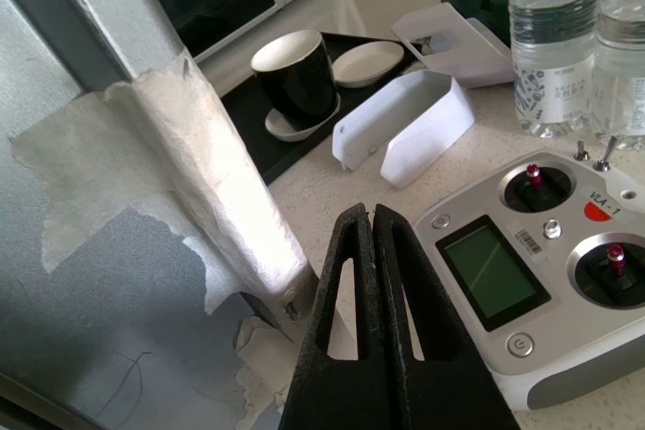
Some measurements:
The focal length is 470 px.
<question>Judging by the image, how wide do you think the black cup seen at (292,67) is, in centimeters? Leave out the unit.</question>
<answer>8.6</answer>
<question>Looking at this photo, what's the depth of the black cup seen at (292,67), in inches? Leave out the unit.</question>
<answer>21.0</answer>
